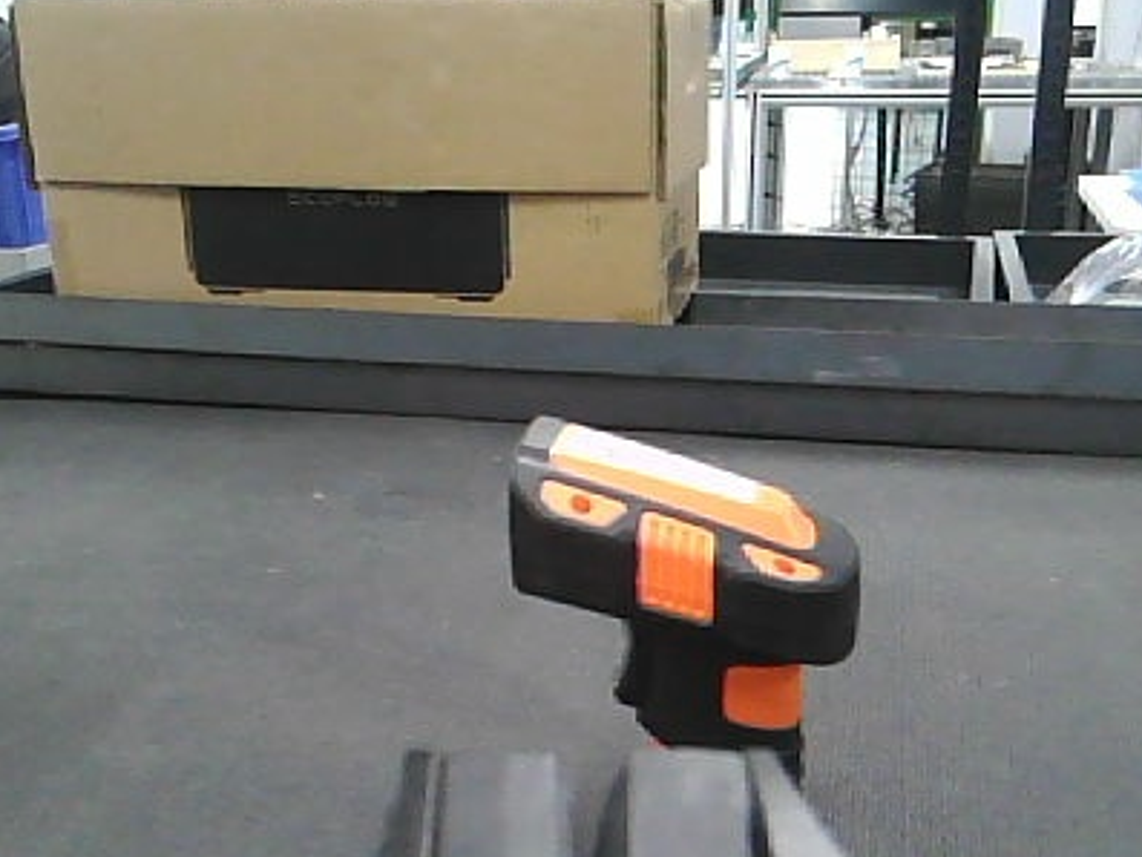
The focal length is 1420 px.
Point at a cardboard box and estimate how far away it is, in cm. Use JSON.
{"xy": [407, 153], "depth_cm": 101.5}
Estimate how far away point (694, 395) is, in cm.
100.1
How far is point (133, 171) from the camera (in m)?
1.056
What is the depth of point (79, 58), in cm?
103.3
